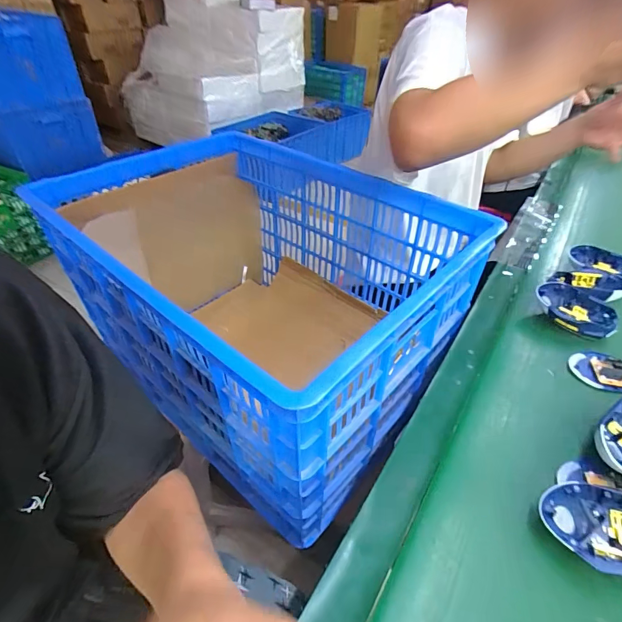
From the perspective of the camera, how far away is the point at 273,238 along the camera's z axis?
37.80 inches

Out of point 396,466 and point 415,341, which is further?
point 415,341

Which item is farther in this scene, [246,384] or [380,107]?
[380,107]

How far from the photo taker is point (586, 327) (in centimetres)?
55.9

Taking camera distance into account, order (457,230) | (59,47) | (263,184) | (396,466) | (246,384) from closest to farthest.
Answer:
(246,384) < (396,466) < (457,230) < (263,184) < (59,47)

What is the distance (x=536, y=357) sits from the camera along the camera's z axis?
0.539 metres

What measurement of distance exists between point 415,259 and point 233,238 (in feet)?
1.693

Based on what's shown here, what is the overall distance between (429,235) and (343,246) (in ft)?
0.691

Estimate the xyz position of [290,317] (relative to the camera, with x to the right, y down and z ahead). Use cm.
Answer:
(-5.7, 2.2, 104.7)

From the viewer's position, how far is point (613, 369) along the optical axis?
504mm

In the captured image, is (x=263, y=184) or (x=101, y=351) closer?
(x=101, y=351)

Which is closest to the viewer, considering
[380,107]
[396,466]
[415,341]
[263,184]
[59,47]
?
[396,466]

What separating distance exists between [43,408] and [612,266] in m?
0.865

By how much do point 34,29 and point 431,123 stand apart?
2233 millimetres

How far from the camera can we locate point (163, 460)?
337 millimetres

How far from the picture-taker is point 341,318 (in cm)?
90.3

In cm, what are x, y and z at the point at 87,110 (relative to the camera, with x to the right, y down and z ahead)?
(-112.7, -100.6, 195.3)

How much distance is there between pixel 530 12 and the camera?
809 millimetres

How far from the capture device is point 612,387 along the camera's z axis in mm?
489

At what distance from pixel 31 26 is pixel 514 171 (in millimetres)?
2246

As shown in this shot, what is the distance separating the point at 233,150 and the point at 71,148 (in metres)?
1.523

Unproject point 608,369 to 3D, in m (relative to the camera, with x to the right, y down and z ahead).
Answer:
(0.415, 0.082, 0.505)

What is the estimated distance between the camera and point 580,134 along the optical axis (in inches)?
30.77
